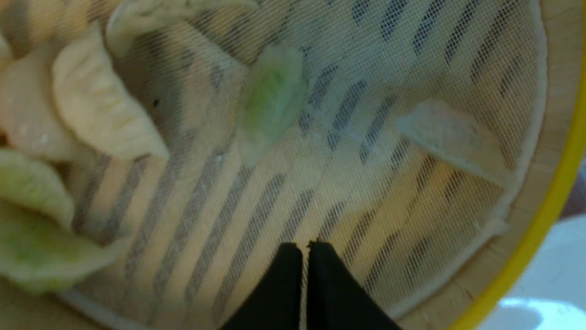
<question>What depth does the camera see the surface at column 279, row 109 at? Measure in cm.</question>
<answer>15.6 centimetres</answer>
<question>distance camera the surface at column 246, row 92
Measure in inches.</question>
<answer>6.3 inches</answer>
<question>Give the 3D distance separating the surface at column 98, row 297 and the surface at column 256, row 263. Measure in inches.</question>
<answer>2.5 inches</answer>
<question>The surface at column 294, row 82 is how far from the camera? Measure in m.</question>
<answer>0.155 metres</answer>
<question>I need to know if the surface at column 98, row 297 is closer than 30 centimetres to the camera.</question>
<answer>yes</answer>
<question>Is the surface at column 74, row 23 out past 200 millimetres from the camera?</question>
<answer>no</answer>
